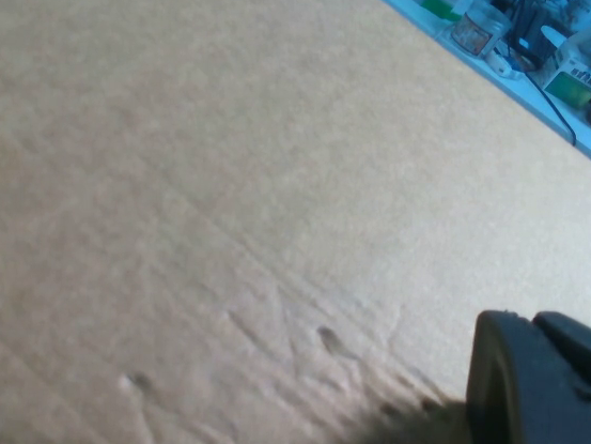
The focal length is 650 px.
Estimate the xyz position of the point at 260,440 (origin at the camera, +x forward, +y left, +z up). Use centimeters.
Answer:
(11.0, 0.6, -3.7)

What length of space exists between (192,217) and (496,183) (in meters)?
0.097

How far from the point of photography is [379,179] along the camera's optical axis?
168 mm

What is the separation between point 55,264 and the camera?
0.114 m

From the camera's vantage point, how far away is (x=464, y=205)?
17.5 cm

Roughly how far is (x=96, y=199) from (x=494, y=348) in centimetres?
7.7

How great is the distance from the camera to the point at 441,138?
0.193 metres

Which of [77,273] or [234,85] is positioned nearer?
[77,273]

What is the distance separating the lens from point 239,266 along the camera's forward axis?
131mm

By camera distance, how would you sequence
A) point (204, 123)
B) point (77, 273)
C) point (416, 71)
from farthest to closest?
1. point (416, 71)
2. point (204, 123)
3. point (77, 273)

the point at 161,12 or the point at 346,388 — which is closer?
the point at 346,388

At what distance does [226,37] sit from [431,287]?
87 mm

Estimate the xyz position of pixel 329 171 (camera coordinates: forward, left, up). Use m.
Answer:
(0.161, -0.008, 0.012)

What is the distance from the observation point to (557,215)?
19.1 cm

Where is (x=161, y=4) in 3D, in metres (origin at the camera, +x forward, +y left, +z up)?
(0.176, 0.036, 0.059)

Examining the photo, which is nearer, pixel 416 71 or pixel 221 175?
pixel 221 175

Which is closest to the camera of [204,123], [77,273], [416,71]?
[77,273]

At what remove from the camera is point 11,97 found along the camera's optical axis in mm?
133

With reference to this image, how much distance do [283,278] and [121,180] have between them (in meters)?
0.039

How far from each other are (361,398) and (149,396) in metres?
0.041

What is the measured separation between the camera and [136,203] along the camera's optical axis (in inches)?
5.10

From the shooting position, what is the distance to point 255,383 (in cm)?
11.7

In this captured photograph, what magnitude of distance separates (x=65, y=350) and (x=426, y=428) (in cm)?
6.8
